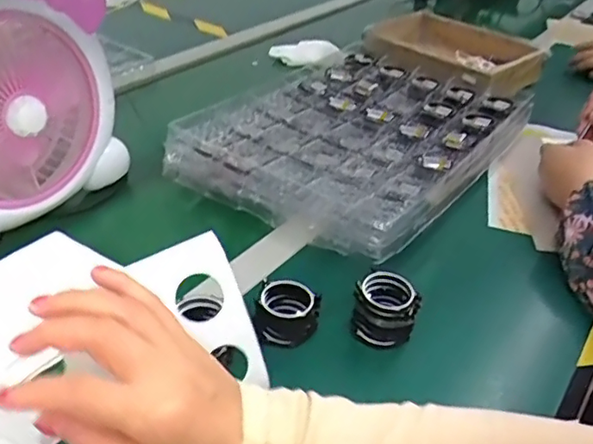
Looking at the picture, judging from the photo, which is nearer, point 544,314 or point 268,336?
point 268,336

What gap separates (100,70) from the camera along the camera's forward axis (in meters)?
0.65

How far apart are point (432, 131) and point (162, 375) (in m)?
0.62

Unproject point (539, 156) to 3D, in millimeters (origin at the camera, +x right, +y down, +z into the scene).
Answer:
(331, -90, 796)

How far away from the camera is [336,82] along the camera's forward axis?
91.2cm

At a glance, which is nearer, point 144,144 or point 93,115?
point 93,115

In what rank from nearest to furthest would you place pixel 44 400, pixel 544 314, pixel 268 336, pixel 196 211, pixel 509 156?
pixel 44 400
pixel 268 336
pixel 544 314
pixel 196 211
pixel 509 156

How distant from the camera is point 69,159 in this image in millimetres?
687

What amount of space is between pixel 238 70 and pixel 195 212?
19.65 inches

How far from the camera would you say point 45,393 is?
26.3 cm

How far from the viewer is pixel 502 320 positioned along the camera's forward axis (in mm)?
624

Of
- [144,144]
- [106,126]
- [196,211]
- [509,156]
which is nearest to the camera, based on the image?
[106,126]

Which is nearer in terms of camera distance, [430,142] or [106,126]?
[106,126]

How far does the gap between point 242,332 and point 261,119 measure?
0.49 metres

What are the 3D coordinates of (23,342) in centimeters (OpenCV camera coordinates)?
(-12.9, 5.7, 27.7)

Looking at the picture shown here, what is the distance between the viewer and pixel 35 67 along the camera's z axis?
24.29 inches

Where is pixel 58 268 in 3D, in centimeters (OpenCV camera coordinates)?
(-22.6, 4.4, 55.5)

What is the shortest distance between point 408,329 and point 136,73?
27.19 inches

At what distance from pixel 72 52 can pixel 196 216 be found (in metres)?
0.24

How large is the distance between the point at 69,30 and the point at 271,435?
1.591ft

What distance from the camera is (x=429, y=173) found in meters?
0.68

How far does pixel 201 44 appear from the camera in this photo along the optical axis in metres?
1.28

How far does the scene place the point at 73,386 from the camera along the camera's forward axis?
10.37 inches
